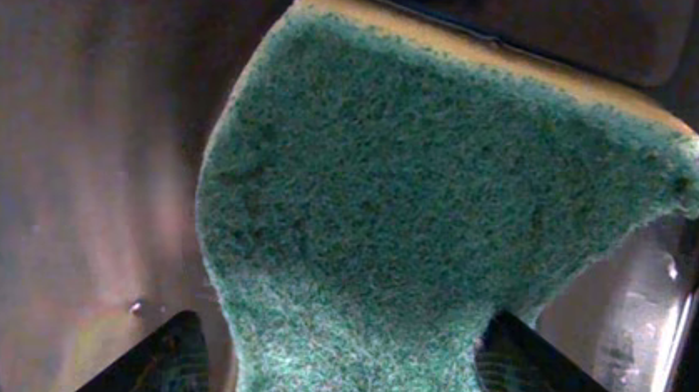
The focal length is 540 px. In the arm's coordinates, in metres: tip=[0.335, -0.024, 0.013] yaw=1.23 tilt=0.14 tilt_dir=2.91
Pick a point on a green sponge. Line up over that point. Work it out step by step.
Green sponge: pixel (432, 170)
Spot straight below the gripper: (338, 331)
Gap right in the picture ≈ 0.015 m
Gap up in the picture ≈ 0.032 m
Picture right, in the arm's axes = (cos(yaw), sin(yaw)) = (cos(1.23), sin(1.23)) = (0.334, 0.942)
Picture up, in the arm's axes = (-sin(yaw), cos(yaw)) = (-0.942, 0.334)
Move = gap right · picture right + gap up · picture up = 0.015 · (0.334, 0.942) + 0.032 · (-0.942, 0.334) = (-0.025, 0.025) m
Target = tip + move = (0.335, -0.024) + (-0.025, 0.025) = (0.310, 0.001) m
Distance to move = √((-0.025)² + 0.025²) = 0.035 m
Lined up already (within 0.02 m)? 0.035 ≥ 0.02, so no
